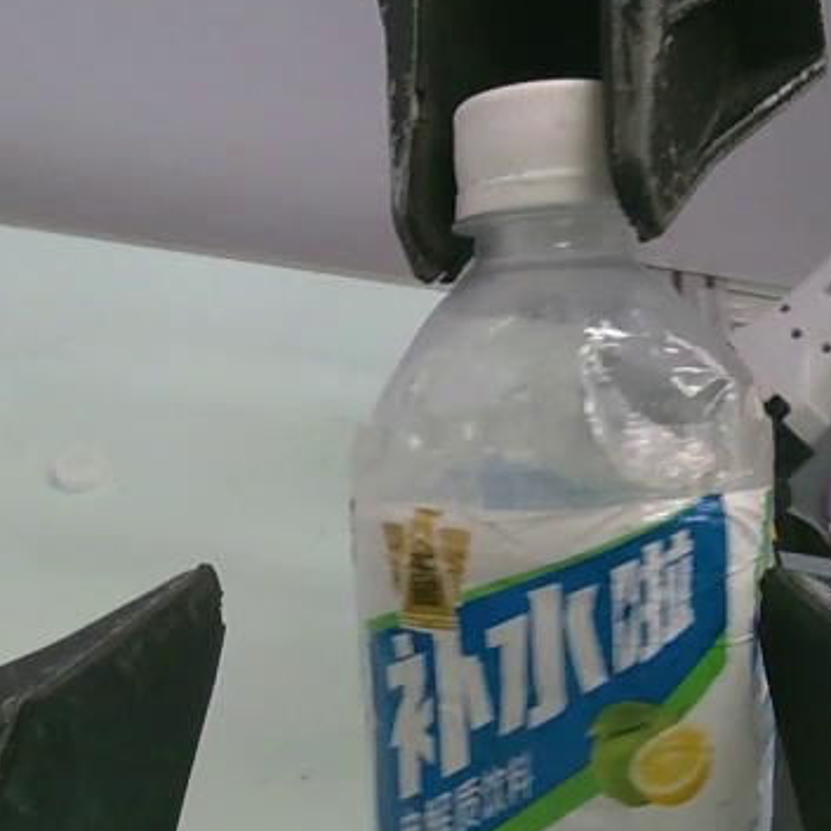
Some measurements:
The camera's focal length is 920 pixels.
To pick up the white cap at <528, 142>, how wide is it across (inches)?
Around 0.9 in across.
